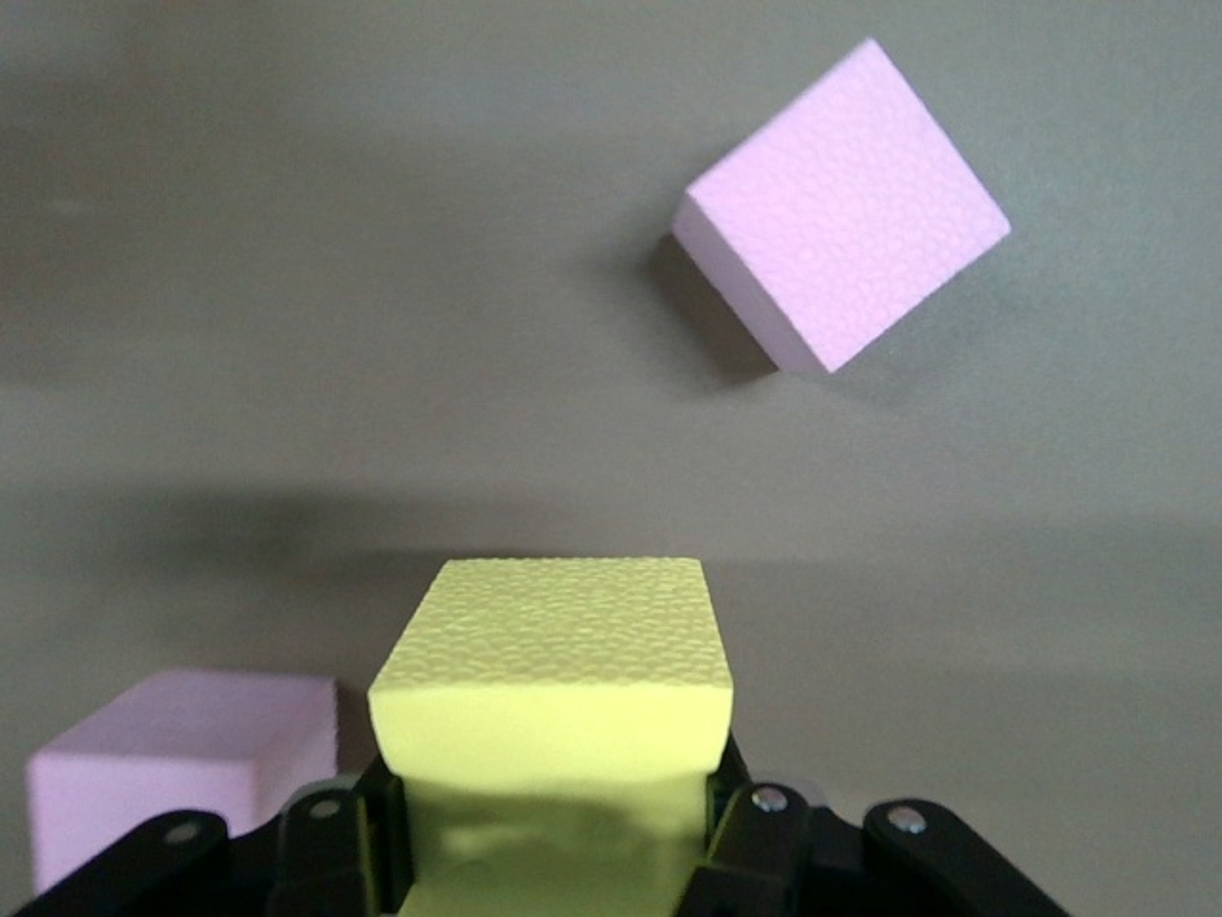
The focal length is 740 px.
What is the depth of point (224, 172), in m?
0.246
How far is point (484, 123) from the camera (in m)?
0.243
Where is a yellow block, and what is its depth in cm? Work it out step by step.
Pixel: (548, 698)
Endpoints: (379, 737), (726, 737)
Size in pixels = 726 − 379 = 347 px
Real size ≈ 5.7 cm
Depth = focal length × real size ÷ size in pixels = 740 × 5.7 ÷ 347 = 12.2 cm
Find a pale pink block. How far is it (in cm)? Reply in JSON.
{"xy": [226, 744], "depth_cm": 21.9}
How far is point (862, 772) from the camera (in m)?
0.267
